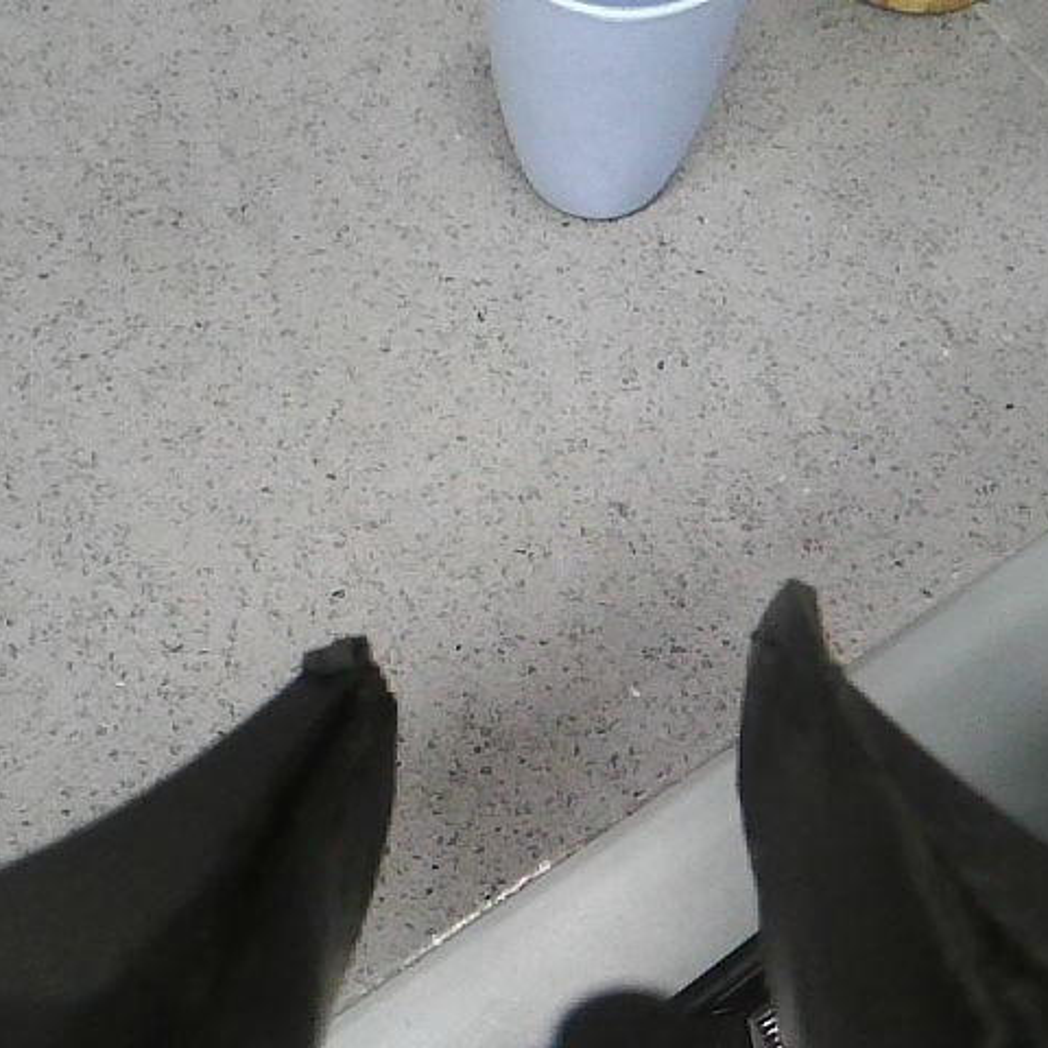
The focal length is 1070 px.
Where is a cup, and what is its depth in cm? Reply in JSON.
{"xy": [610, 81], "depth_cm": 29.2}
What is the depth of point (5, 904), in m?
0.068
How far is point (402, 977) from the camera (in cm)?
28.2
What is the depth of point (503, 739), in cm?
30.5
